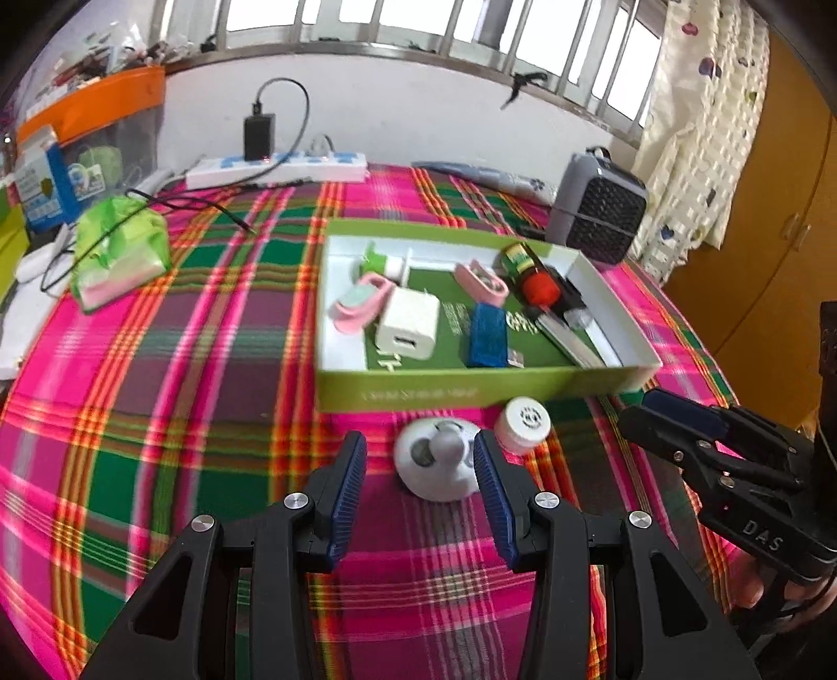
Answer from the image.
### With a depth crop keeping only points farther than some threshold, which of the black adapter or the small white cap located at (x=523, y=424) could be kept while the other is removed?
The black adapter.

### Judging sizes from this photo as if everything were the same distance away, would you underestimate or overestimate the size of the black adapter relative to the small white cap located at (x=523, y=424)?
Underestimate.

### After a horizontal flip of the picture, would the white charger sit further to the right or left than the black adapter?
Left.

### Suppose two grippers wait at opposite side edges of the image. Which one, right or left, has the shorter reach to the black adapter?
Left.

